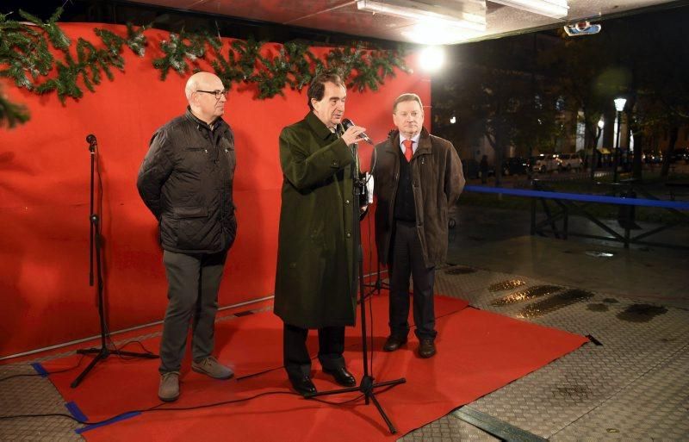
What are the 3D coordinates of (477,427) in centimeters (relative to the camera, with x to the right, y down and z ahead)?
(79, 123, 310)

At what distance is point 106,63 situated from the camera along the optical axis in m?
4.40

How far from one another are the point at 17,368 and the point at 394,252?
3099 millimetres

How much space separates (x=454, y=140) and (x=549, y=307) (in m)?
19.1

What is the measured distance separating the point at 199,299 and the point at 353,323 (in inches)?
47.6

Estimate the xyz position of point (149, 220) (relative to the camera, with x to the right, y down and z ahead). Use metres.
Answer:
(-1.80, -0.01, 4.83)

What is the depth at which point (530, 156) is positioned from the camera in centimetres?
3478

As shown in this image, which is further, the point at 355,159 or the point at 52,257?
the point at 52,257

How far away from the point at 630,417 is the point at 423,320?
5.05 feet

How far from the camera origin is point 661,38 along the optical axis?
60.1ft

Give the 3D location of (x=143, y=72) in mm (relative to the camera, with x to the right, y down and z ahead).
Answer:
(-1778, -1309, 4617)

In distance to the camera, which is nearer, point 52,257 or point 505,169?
point 52,257

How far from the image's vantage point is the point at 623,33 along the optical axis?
19344 mm

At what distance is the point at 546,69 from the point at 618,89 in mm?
4207

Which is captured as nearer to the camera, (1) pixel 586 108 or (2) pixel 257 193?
(2) pixel 257 193

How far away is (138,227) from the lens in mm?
4785

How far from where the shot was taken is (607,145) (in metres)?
50.7

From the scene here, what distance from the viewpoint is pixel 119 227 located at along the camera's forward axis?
468cm

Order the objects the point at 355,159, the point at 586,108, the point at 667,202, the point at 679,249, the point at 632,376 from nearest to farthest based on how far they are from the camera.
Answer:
the point at 355,159, the point at 632,376, the point at 667,202, the point at 679,249, the point at 586,108

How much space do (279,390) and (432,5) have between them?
11.9 ft

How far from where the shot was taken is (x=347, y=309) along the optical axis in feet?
10.8

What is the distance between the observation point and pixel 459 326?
4824 millimetres

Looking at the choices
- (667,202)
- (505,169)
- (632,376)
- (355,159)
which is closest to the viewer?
(355,159)
